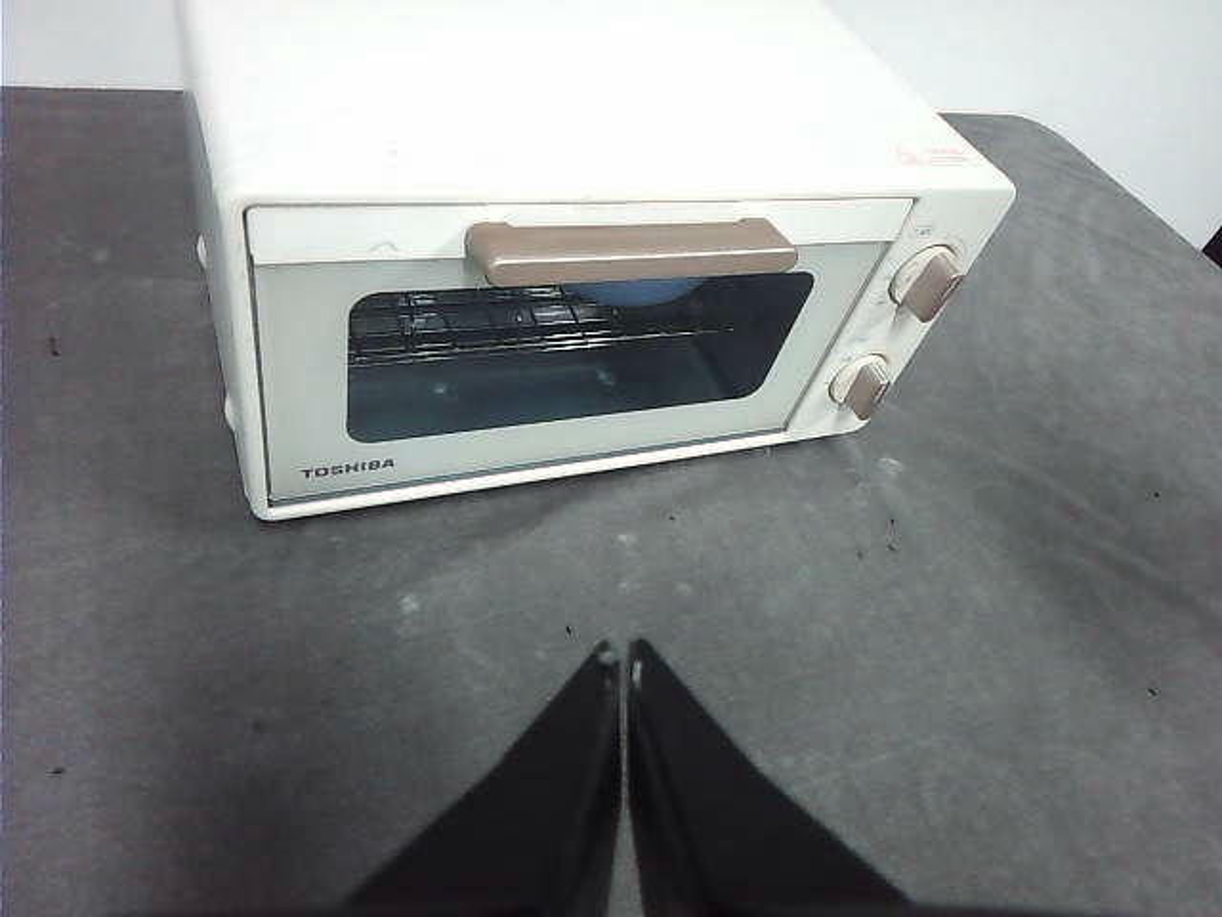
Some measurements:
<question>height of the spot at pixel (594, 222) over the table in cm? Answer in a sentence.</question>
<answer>Its height is 19.1 cm.</answer>
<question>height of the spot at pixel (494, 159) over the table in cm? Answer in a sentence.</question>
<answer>Its height is 20.4 cm.</answer>
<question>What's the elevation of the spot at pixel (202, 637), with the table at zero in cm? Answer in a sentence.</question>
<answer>Its height is 0.0 cm.</answer>
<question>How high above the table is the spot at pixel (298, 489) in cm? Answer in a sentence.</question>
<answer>Its height is 4.6 cm.</answer>
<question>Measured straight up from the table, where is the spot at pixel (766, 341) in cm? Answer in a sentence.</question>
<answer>Its height is 10.6 cm.</answer>
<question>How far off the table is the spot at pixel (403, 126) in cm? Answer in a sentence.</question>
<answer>It's 20.3 cm up.</answer>
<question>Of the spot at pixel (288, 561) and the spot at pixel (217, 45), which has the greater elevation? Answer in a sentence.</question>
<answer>It's the spot at pixel (217, 45).</answer>
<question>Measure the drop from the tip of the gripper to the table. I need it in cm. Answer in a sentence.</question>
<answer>The drop is 26.8 cm.</answer>
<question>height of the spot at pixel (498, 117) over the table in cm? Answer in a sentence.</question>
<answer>Its height is 20.3 cm.</answer>
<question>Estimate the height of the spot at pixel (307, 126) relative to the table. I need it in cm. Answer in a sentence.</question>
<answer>Its height is 20.3 cm.</answer>
